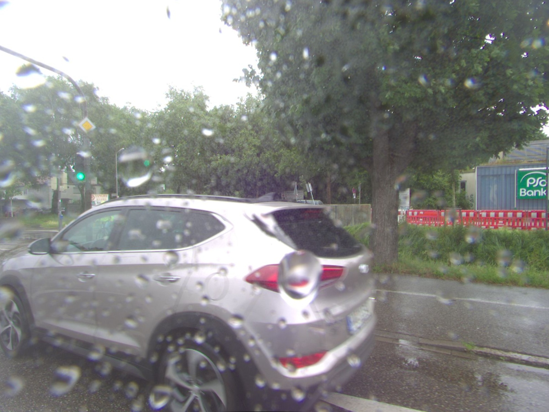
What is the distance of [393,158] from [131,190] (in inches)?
1440

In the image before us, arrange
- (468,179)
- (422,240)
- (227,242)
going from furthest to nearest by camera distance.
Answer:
1. (468,179)
2. (422,240)
3. (227,242)

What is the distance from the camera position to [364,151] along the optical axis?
792 cm

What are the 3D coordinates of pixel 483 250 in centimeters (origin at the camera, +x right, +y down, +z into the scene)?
(713, 147, 1184)

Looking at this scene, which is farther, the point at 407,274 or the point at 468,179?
the point at 468,179

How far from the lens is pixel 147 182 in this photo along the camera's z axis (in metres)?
39.1

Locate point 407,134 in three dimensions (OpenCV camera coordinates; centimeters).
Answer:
(284, -148, 738)

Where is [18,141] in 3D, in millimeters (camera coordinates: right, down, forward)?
(-29627, -7107, 37885)

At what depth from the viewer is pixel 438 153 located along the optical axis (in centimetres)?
724

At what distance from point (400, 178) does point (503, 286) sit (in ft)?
9.18

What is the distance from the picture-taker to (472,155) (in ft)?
22.7

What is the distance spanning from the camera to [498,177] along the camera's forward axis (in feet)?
86.5

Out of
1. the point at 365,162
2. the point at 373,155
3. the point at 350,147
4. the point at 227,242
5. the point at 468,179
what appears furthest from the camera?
the point at 468,179

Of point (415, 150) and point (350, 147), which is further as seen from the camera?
point (350, 147)

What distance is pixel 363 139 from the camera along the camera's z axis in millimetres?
7313

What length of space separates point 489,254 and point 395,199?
6.40 meters

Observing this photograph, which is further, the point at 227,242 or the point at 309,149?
the point at 309,149

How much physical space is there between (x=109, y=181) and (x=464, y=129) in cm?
4483

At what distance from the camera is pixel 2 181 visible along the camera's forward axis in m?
35.6

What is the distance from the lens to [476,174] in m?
27.0

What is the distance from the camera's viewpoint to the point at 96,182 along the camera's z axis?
10770 mm

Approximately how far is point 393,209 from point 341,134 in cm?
201

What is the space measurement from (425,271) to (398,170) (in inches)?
86.7
